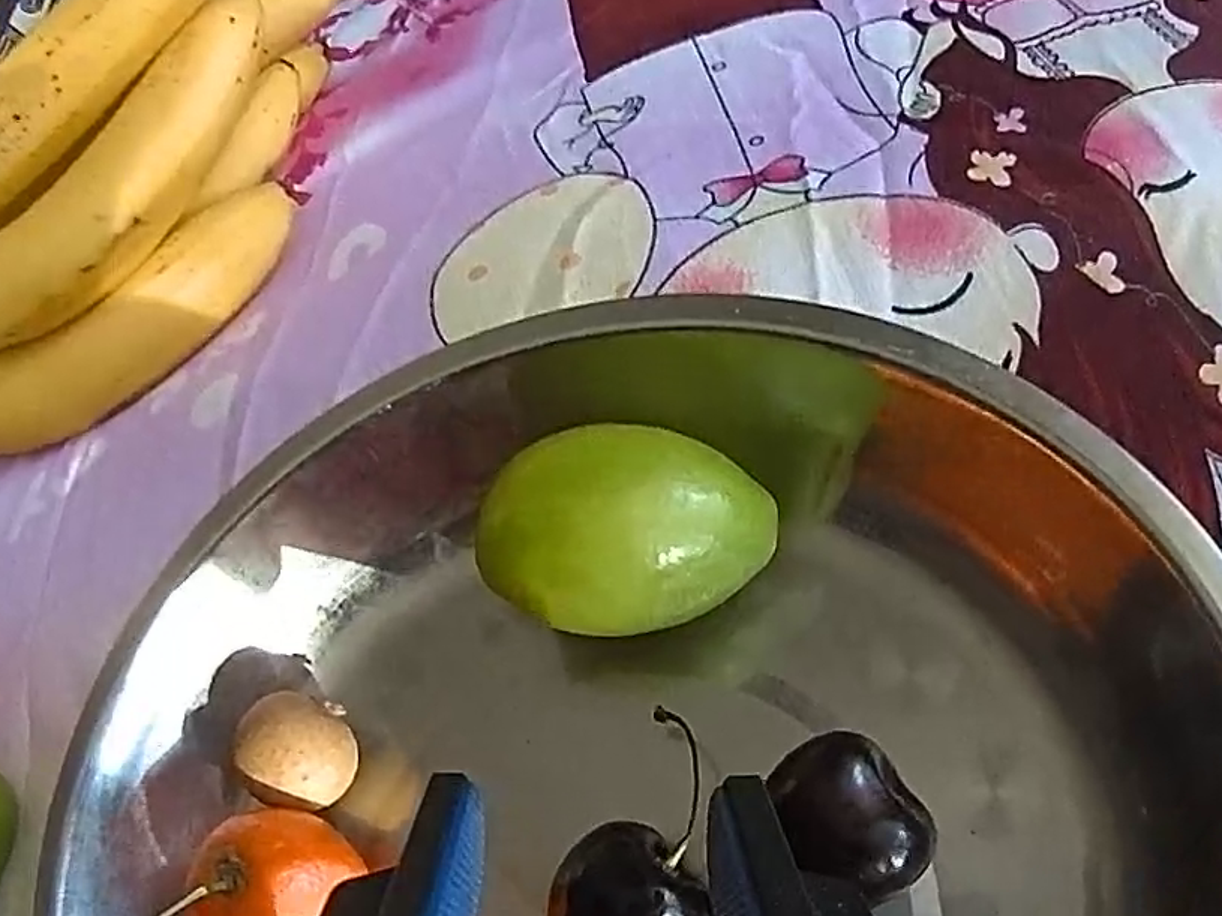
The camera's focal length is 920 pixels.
- From end to end, how long is the green fruit? No need to be exact.
- 2 inches
- What's the depth of the dark cherry in this frame? No need to be exact.
- 5 inches
- Would the green fruit make it through a 0.8 inches-wide passage? True or false?
- false
- Report the depth value at the green fruit. No need to be exact.
- 6 inches
